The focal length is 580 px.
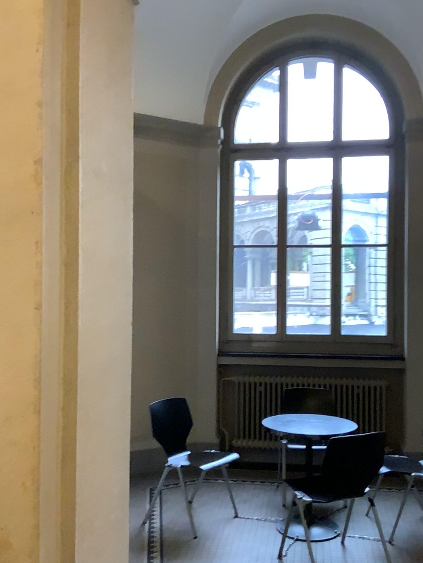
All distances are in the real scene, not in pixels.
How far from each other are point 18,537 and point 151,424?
2447 mm

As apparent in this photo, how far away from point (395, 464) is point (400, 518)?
47cm

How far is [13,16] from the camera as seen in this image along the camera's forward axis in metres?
1.97

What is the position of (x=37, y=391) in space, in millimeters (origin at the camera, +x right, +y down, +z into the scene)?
(-581, 370, 1939)

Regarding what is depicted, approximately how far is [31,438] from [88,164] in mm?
1038

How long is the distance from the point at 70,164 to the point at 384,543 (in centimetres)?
302

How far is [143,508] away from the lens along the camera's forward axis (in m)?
4.05

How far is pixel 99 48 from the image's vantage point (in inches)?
93.7

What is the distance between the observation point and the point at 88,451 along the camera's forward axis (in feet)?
7.44

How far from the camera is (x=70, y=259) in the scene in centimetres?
213

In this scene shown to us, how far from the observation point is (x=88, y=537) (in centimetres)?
228

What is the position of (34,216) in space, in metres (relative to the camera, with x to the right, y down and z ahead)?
(-0.59, -0.22, 1.94)

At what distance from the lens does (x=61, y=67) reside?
6.97 ft

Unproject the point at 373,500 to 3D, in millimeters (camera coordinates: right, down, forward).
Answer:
(1232, 1668, 4320)

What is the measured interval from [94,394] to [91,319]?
0.31 m

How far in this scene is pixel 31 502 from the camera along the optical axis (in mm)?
1924

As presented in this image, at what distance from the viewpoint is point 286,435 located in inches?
149

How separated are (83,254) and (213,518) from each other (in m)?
2.60
